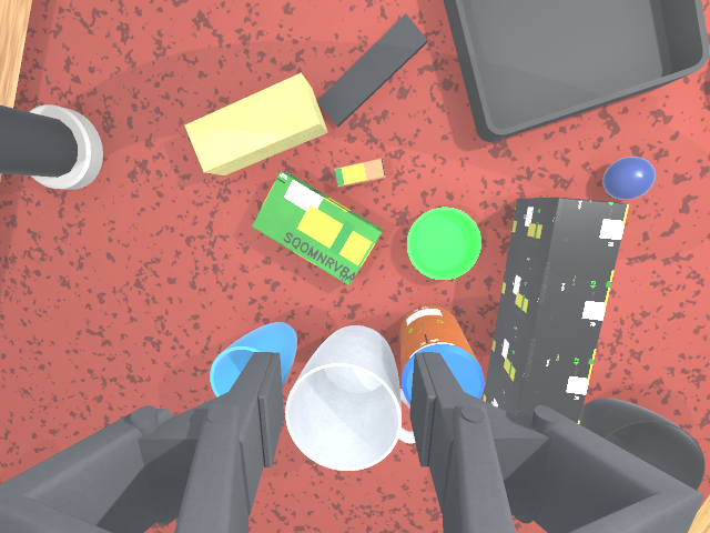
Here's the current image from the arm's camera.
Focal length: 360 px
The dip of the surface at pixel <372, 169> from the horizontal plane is 0 degrees.
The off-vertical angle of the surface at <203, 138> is 90 degrees.
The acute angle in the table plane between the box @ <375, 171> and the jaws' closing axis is 12 degrees.
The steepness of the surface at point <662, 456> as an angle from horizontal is 75 degrees.
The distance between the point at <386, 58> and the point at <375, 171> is 11.1 cm.
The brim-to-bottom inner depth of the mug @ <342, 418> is 11.4 cm.
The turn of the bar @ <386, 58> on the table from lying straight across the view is 41 degrees.
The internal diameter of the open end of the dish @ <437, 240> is 7.1 cm.
